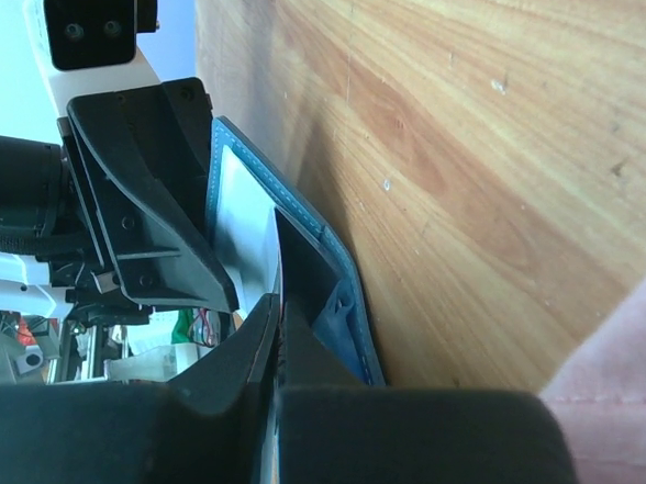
From this vantage point, how far off is the black credit card near (304, 278)? (in inches) Digits only.
5.9
Based on this photo, what's the distance between the black credit card near (304, 278) and the surface at (513, 234)? (in inches) Digits only.
3.2
Is the surface at (191, 304) set back farther from the camera than the surface at (513, 234)?
yes
